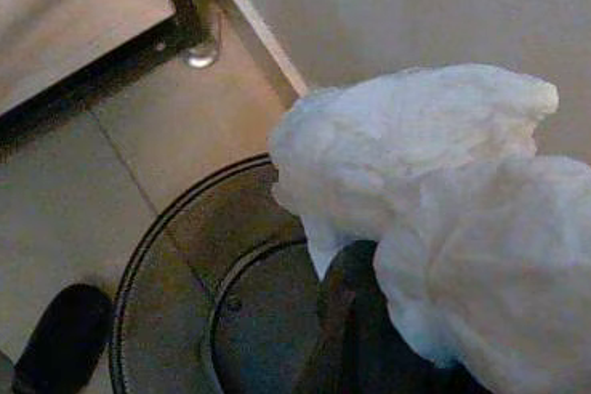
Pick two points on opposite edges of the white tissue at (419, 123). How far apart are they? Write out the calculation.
Actual span ≈ 3.7 cm
Edge pixels: (282, 204), (509, 72)
Apparent span = √((509 − 282)² + (204 − 72)²) = 263 px
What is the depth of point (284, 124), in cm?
9.4
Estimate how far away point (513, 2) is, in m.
0.265
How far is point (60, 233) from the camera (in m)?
0.646
